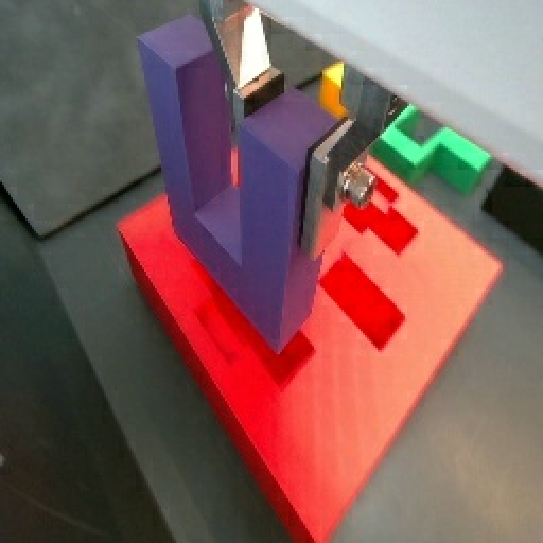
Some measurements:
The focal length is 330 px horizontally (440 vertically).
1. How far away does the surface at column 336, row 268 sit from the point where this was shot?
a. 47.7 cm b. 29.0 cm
b
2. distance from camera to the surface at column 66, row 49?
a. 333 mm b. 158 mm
a
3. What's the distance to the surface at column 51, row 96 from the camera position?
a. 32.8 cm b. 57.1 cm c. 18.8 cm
a
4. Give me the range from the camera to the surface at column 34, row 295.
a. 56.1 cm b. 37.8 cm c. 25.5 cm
c
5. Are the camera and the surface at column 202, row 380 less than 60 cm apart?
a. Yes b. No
a
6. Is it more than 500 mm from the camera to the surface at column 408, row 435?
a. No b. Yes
a
